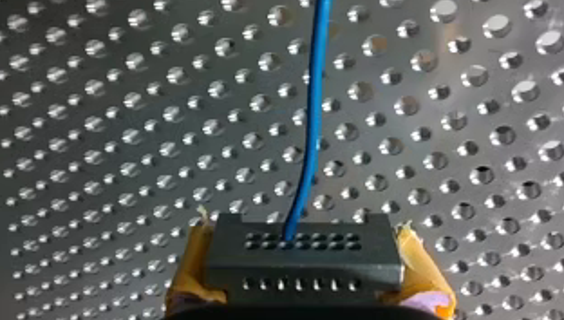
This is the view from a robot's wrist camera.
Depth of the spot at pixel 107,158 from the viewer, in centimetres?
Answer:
28.2 centimetres.
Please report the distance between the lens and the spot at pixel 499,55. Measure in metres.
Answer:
0.205 metres.
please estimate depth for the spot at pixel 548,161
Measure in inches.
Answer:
8.6 inches.
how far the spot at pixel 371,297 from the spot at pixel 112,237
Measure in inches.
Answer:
8.9 inches.
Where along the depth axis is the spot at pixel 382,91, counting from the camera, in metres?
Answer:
0.224 metres.
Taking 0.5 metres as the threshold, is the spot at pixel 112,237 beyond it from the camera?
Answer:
No.
